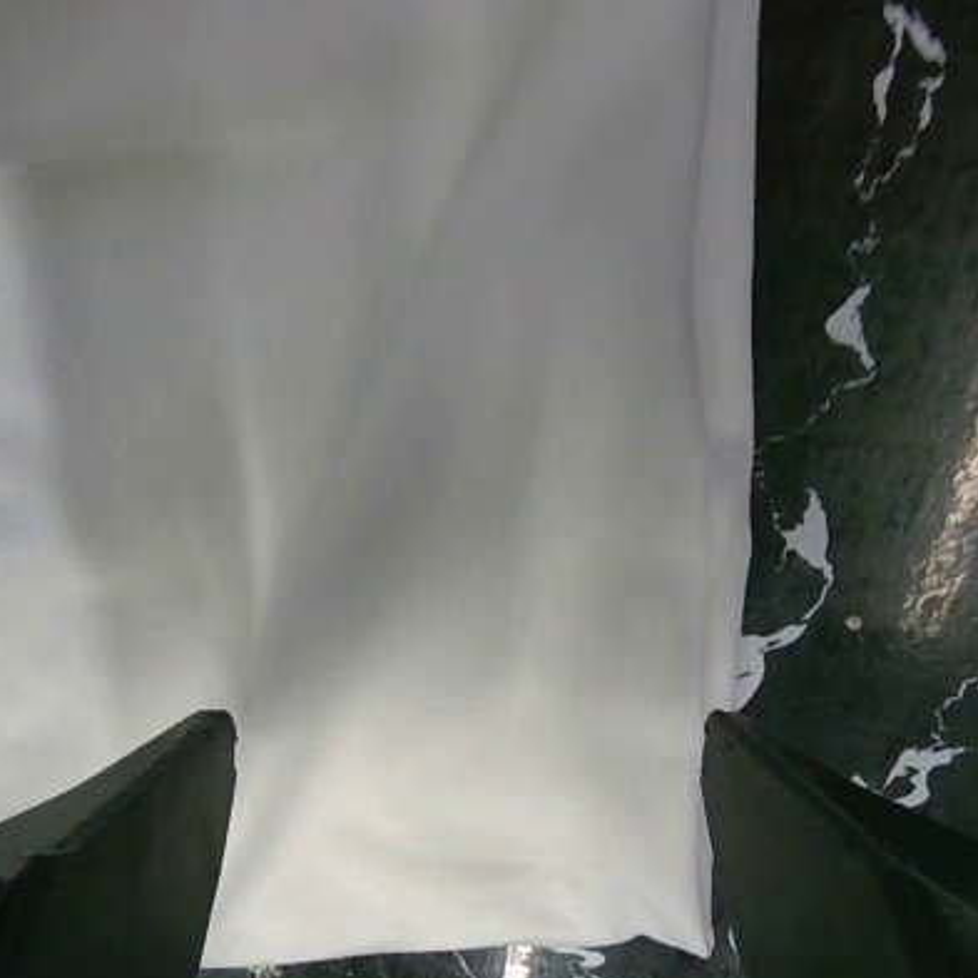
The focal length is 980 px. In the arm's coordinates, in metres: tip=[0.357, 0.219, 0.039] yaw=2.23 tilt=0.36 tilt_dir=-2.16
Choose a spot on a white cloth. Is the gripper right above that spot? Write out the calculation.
White cloth: pixel (153, 362)
Spot straight below the gripper: (473, 686)
Offset right in the picture ~ -0.047 m
Offset up in the picture ~ 0.052 m
Picture right, in the arm's axes = (cos(yaw), sin(yaw)) = (cos(2.23), sin(2.23)) = (-0.612, 0.790)
Picture up, in the arm's axes = (-sin(yaw), cos(yaw)) = (-0.790, -0.612)
Move = offset right * picture right + offset up * picture up = -0.047 * (-0.612, 0.790) + 0.052 * (-0.790, -0.612) = (-0.012, -0.069) m
New position = tip + move = (0.357, 0.219) + (-0.012, -0.069) = (0.345, 0.150) m
Length of the move = sqrt((-0.012)**2 + (-0.069)**2) = 0.070 m
Lined up (within 0.02 m)? 0.070 >= 0.02, so no
